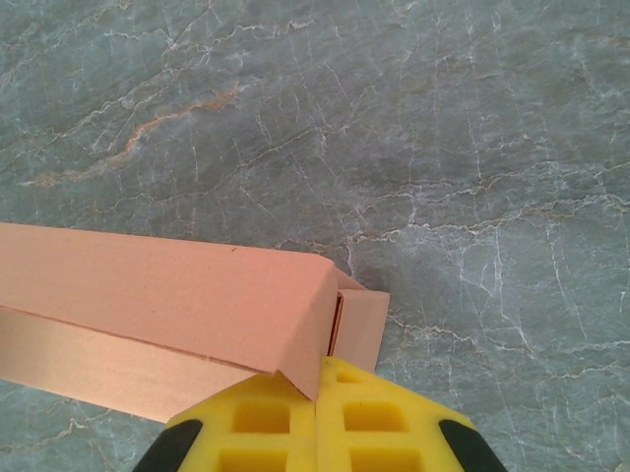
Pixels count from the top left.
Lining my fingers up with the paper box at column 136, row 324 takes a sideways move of 4 centimeters to the left.
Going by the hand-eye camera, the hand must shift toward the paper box up.
